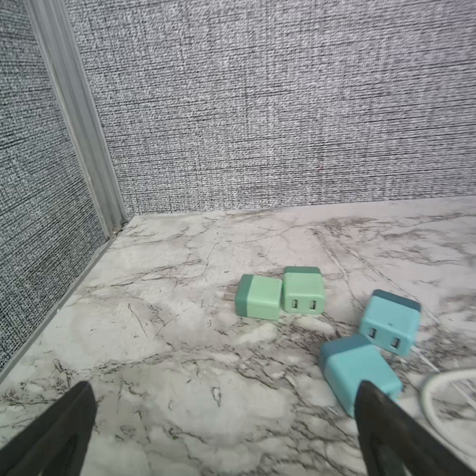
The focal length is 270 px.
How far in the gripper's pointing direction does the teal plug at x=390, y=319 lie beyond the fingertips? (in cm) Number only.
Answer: 11.1
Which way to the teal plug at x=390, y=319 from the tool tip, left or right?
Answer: right
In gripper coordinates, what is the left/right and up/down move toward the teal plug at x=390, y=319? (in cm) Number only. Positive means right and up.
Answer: 14.6, -6.9
